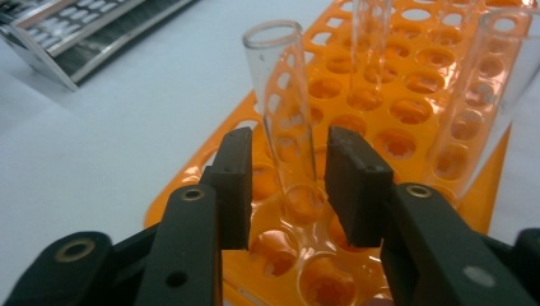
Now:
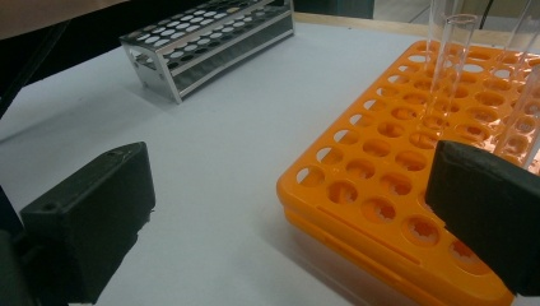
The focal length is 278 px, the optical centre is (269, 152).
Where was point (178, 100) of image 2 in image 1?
[72, 86]
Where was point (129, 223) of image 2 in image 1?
on the gripper
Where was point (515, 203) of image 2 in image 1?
on the gripper
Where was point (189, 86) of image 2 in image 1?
[82, 66]
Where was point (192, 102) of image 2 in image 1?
[92, 87]
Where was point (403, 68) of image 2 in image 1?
[332, 21]
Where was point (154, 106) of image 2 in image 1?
[44, 97]
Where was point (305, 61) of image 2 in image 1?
[230, 20]
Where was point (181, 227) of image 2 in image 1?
hidden
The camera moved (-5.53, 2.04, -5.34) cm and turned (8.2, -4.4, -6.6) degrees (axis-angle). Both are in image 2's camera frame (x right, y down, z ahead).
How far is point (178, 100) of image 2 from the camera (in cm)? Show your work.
Same point in image 1: (72, 86)
Lens distortion: small
Corrected for the turn = (72, 86) rotated by (-8.2, 4.4, 6.6) degrees = (113, 110)
Shift in x = 113 - 178 = -65 px
Pixels from centre = 113 - 269 = -156 px
Depth = (focal length * move right - pixels from centre * move ahead) / shift = (278 * (-5.53) - (-156) * (-5.34)) / (-65) = (-1537.34 - 833.04) / (-65) = -2370.38 / (-65) = 36.5 cm
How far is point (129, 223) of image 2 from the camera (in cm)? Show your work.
Same point in image 1: it moves with the camera, so can't triangulate
Estimated depth ~ 7.3 cm
